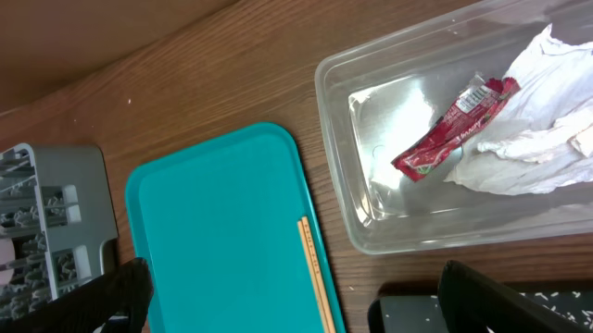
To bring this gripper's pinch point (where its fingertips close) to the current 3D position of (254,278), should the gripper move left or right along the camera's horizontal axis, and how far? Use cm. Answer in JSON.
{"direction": "left", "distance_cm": 5.4}

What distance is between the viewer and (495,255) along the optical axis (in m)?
0.318

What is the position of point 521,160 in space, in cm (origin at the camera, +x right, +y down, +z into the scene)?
(22.3, -0.5, 29.2)

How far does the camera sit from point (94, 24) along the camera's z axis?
415mm

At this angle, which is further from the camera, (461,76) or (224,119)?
(224,119)

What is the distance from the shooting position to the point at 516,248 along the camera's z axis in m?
0.312

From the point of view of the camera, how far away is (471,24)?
0.312m

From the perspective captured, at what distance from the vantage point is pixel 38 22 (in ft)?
1.285

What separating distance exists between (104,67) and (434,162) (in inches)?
21.70

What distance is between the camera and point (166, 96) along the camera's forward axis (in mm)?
475

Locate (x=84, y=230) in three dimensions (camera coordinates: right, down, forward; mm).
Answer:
(-323, 101, 460)

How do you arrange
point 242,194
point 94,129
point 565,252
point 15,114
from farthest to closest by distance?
point 15,114, point 94,129, point 242,194, point 565,252

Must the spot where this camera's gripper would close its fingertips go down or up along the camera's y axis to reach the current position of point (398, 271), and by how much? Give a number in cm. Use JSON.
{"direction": "down", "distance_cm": 9.0}

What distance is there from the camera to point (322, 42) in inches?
15.30

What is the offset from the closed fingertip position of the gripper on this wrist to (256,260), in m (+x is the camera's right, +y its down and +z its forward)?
(-0.052, 0.097, 0.320)

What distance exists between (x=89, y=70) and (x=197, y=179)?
30.1 cm

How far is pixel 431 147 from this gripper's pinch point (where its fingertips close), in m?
0.273

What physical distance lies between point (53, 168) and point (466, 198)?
562 millimetres

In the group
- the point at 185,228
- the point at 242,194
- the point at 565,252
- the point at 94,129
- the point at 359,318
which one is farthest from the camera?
the point at 94,129

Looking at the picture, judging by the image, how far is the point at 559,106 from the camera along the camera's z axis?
0.293 m

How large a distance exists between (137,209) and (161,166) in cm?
8.6

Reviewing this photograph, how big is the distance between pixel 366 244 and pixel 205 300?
0.255 metres

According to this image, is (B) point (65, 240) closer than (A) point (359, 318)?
No

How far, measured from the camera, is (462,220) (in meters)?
0.326

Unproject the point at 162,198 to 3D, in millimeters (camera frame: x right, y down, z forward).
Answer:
(-207, 52, 472)

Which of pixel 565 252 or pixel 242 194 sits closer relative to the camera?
pixel 565 252

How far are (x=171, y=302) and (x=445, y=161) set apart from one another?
43.8 cm
